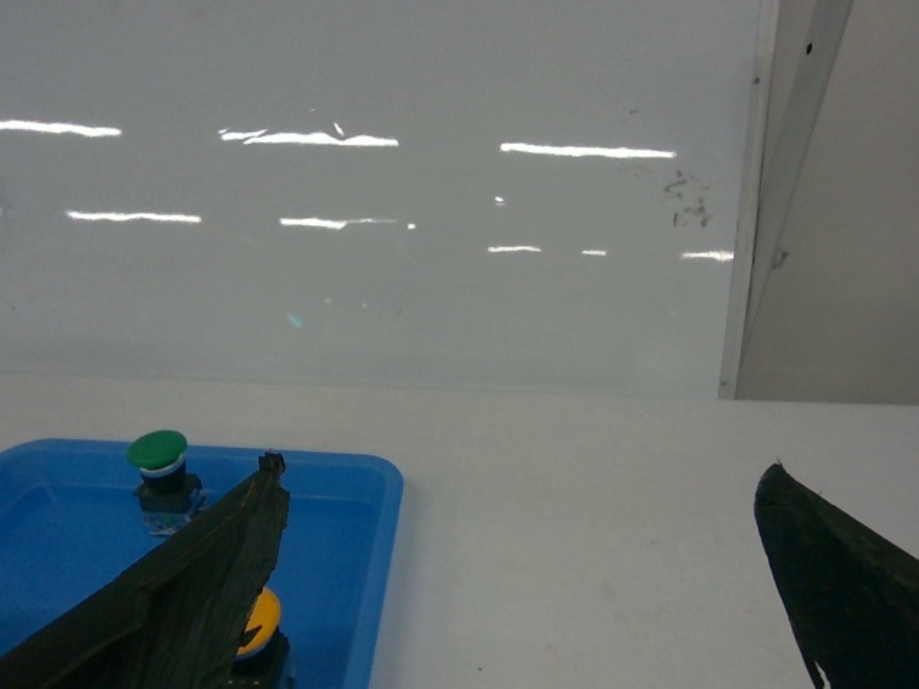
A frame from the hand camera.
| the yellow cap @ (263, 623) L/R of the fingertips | left |
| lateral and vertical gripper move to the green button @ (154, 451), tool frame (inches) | left 9.1, down 7.3 |
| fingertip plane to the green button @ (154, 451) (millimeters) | 229 |
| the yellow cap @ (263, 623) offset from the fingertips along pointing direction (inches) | 4.0 |
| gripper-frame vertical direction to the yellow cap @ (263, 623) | down |
